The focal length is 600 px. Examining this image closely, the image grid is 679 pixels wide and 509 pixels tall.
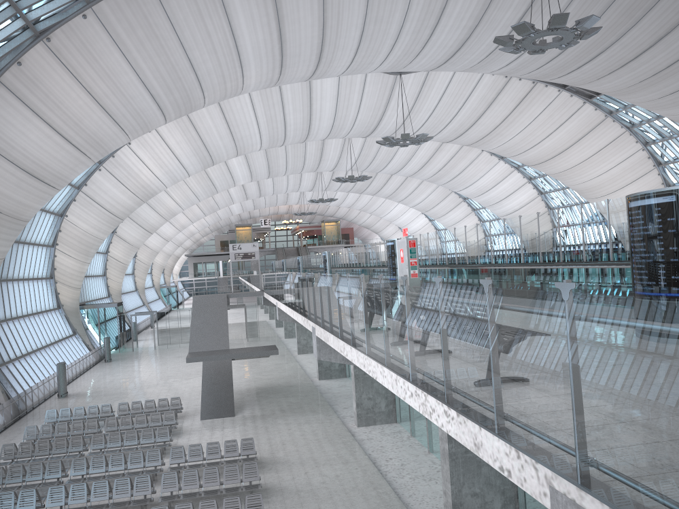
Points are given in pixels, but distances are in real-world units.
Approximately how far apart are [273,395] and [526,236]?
1707 centimetres

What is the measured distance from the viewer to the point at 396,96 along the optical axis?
44.8 metres

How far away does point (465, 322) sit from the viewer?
4.50 m

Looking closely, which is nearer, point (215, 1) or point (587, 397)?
point (587, 397)

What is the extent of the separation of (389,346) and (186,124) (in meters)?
37.9

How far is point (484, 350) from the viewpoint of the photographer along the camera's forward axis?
4.19 m

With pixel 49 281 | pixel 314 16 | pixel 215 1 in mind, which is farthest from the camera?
pixel 49 281

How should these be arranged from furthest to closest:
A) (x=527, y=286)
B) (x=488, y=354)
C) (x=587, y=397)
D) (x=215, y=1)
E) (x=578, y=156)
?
(x=578, y=156) > (x=215, y=1) > (x=488, y=354) > (x=527, y=286) > (x=587, y=397)

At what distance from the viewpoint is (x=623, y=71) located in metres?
33.5

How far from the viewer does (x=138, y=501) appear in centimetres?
1555

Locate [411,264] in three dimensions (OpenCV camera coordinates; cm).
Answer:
(211, 30, 1762)

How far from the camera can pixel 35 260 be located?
38768 mm

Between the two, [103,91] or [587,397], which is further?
[103,91]

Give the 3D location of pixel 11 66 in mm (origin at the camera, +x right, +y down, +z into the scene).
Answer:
(-12177, -6972, 22369)

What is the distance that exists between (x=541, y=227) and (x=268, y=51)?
17261 millimetres

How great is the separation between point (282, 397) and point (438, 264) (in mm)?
10695

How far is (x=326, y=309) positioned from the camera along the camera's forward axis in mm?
10968

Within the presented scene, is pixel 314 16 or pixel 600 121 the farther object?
pixel 600 121

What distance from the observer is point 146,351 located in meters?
49.0

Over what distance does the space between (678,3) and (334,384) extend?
24867 mm

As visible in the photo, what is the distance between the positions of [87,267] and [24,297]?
9.76 m

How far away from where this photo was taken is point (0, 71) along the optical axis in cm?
2213

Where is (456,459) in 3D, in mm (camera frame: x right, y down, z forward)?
(2555, 4472, 13194)
